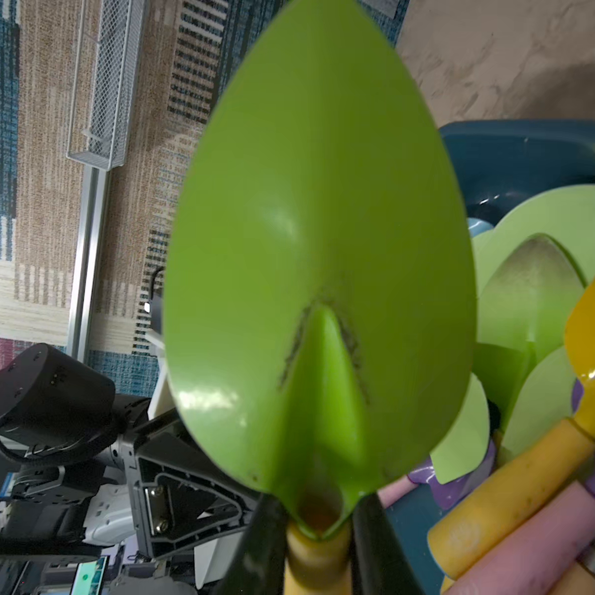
Q: the depth at the wooden handle at pixel (503, 503)? Write numbers in words.
A: Seventeen centimetres
